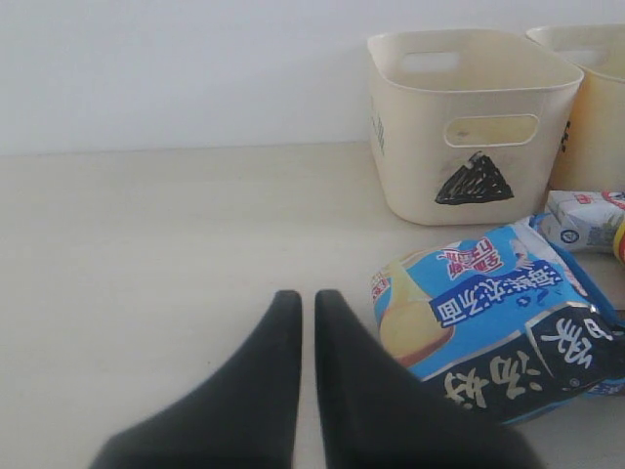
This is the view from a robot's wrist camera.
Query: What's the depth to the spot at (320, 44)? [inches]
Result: Its depth is about 23.9 in.
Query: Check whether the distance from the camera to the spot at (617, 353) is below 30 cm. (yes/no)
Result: Yes.
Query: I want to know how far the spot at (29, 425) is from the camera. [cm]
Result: 30.9 cm from the camera.
